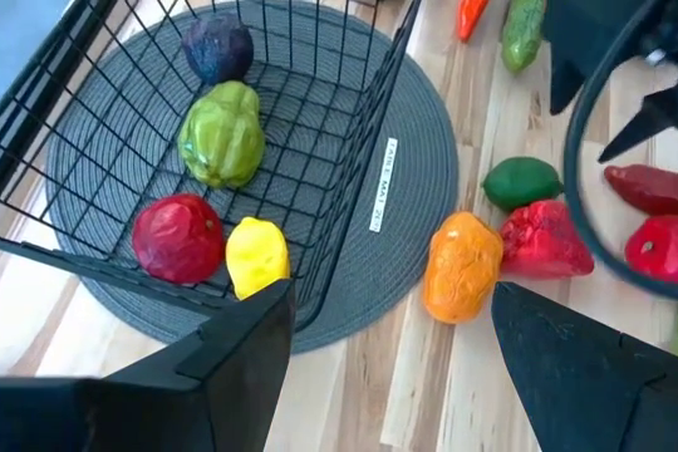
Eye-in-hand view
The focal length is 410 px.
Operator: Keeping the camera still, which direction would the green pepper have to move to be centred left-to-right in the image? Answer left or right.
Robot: Right
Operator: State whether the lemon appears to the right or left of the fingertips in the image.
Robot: Left
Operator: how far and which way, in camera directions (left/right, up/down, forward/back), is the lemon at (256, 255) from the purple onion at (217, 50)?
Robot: Right by 1.9 inches, then down by 6.8 inches, then back by 1.9 inches
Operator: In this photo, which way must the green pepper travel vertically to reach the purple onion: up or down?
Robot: Up
